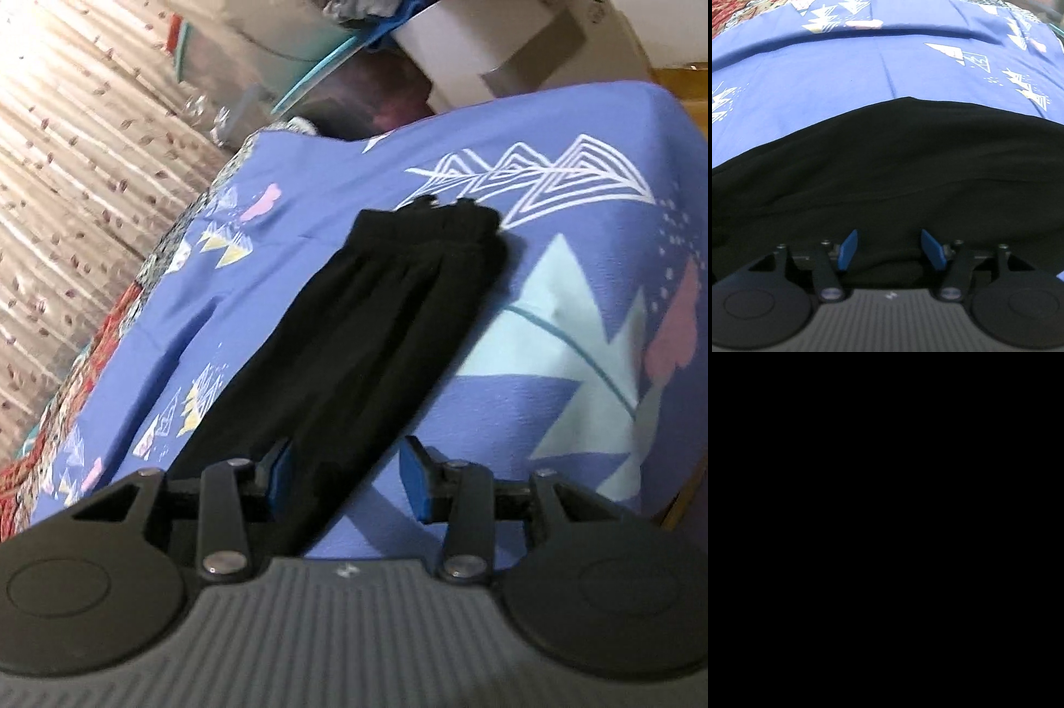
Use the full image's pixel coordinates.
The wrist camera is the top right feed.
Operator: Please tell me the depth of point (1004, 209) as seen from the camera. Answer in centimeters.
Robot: About 16.2 cm.
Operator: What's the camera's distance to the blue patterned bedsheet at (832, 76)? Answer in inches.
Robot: I'd say 11.5 in.
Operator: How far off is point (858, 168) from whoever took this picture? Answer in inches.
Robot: Its depth is about 7.1 in.
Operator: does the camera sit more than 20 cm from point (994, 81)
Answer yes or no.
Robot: yes
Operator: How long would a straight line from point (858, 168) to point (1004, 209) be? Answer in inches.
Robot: Close to 5.5 in.
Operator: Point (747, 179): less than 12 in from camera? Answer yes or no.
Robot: yes
